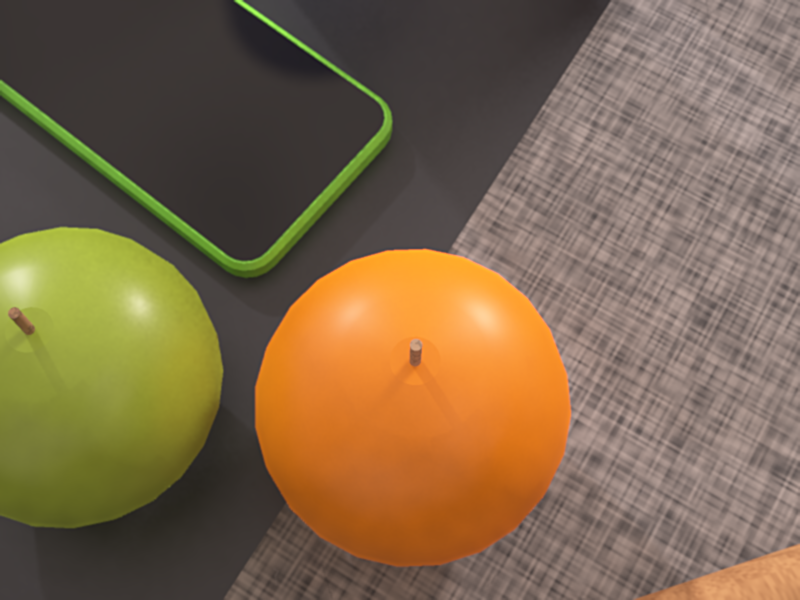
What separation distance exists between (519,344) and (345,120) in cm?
11.2

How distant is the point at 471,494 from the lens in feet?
0.753

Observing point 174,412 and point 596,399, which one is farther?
point 596,399

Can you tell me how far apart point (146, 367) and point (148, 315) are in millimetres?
12

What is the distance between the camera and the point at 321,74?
1.068 feet

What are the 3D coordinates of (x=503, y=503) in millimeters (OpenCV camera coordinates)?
(22, 44, 235)

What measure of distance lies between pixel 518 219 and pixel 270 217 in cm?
7.2

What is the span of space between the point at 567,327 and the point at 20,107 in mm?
174

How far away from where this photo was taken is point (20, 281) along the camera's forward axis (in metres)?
0.239

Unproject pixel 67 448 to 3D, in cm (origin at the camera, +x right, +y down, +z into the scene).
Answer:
(-7.1, 3.2, 23.3)

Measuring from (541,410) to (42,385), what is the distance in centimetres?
10.7

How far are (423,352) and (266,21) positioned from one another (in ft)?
0.486

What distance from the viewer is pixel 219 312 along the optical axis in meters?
0.306

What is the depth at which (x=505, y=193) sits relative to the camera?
1.050 ft

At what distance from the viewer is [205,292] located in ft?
1.013

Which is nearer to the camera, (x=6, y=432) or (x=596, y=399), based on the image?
(x=6, y=432)

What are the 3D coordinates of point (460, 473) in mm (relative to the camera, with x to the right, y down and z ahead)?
(13, 36, 227)

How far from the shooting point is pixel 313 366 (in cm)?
23.4

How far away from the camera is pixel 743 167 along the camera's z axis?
12.74 inches

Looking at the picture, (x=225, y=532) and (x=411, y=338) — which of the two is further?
(x=225, y=532)

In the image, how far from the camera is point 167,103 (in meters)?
0.322
